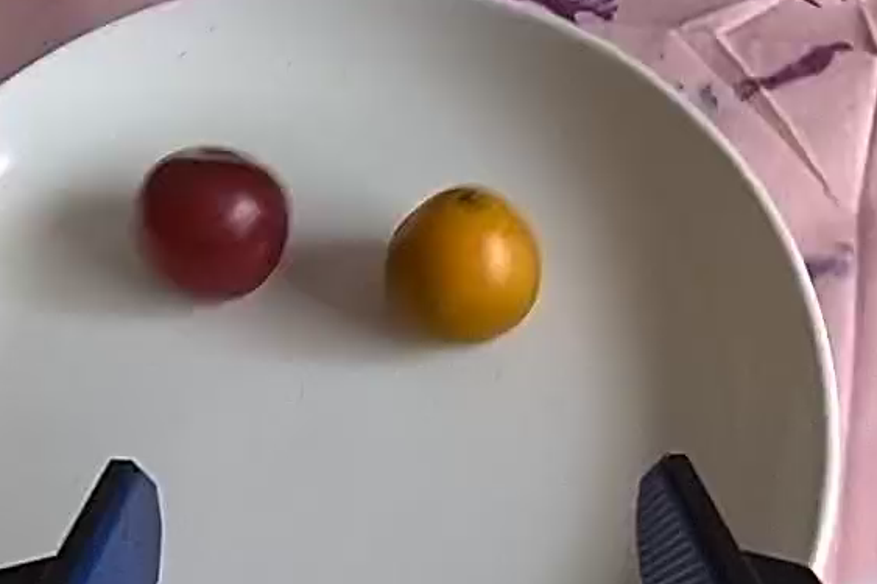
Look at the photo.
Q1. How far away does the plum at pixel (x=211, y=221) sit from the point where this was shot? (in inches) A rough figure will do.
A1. Depth: 9 inches.

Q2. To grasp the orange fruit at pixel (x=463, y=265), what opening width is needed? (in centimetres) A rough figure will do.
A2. Just about 4 centimetres.

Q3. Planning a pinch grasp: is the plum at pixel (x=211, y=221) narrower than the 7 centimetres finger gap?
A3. yes

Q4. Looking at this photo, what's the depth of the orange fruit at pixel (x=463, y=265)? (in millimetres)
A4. Around 216 millimetres.

